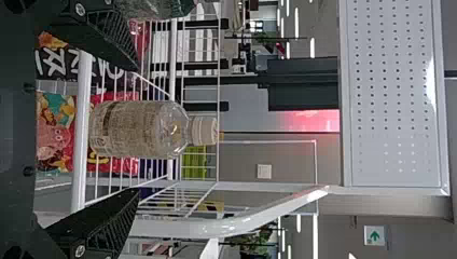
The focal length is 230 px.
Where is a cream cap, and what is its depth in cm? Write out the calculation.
Location: (205, 131)
Endpoints: (205, 118), (205, 145)
Size in the image = 145 - 118 = 27 px
True size ≈ 2.8 cm
Distance from the camera = focal length × true size / size in the image = 230 × 2.8 / 27 = 23.9 cm
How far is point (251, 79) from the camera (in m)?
1.398
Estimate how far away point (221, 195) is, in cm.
210.4
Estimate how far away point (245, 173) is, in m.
2.091
